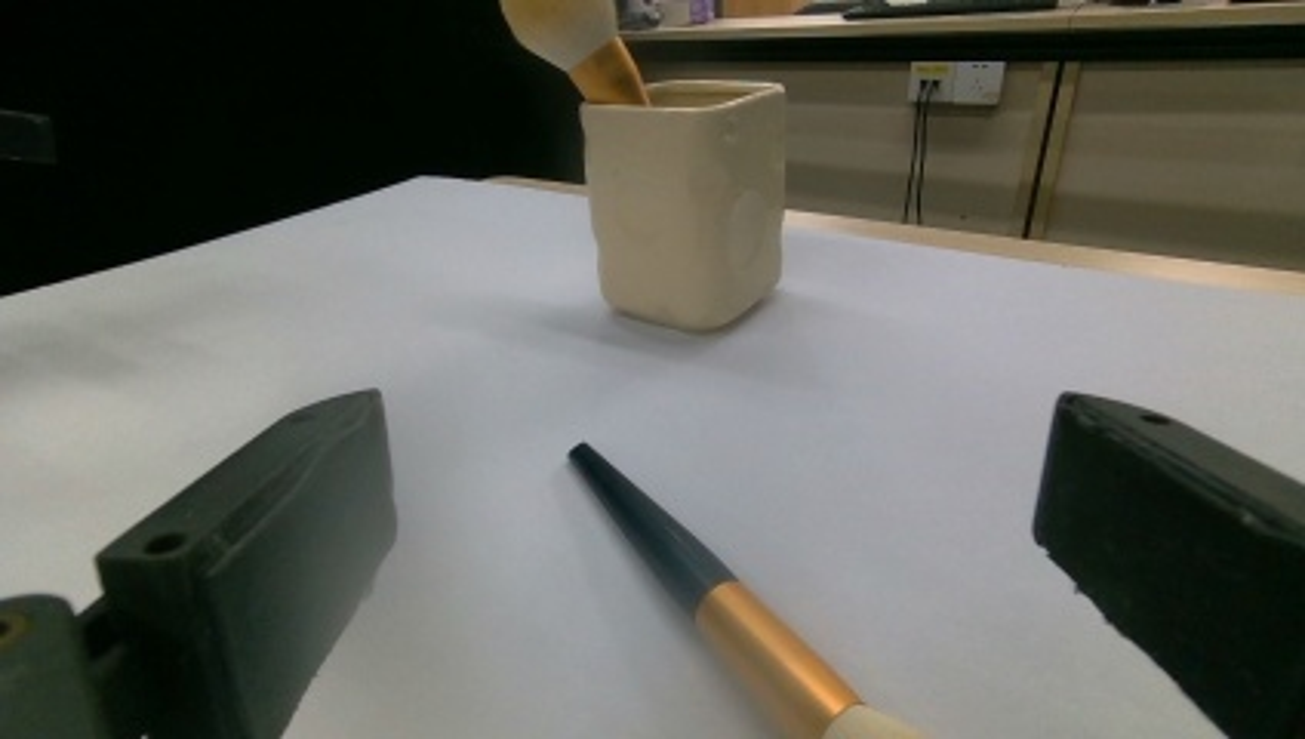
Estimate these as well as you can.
Cutting away the image from the top down, is the cream square ceramic cup gone before the gold ferrule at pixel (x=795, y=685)?
[1] yes [2] no
1
Suppose a radar at the camera lens pinged once. Would the echo off the cream square ceramic cup arrive after the echo off the gold ferrule?
[1] no [2] yes
2
If the camera moved only as far as the gold ferrule is away, would it still fall short of the cream square ceramic cup?
[1] yes [2] no
1
Which is safer from a crop that removes the top part of the photo, the gold ferrule or the cream square ceramic cup?
[1] the cream square ceramic cup [2] the gold ferrule
2
